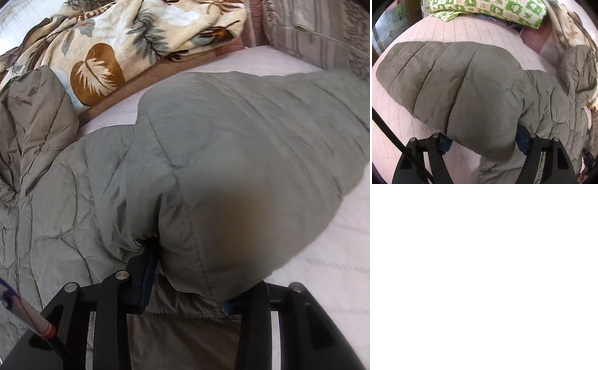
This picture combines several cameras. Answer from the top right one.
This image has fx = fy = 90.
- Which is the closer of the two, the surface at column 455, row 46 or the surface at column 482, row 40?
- The surface at column 455, row 46.
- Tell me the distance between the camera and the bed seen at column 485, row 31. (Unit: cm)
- Roughly 22.2 centimeters.
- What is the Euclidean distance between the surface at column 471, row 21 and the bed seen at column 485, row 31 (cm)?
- Roughly 8.7 centimeters.
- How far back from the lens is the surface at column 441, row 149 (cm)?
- Roughly 5.6 centimeters.
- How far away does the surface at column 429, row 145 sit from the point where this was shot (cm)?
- Roughly 5.3 centimeters.
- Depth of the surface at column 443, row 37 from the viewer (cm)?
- Roughly 18.3 centimeters.
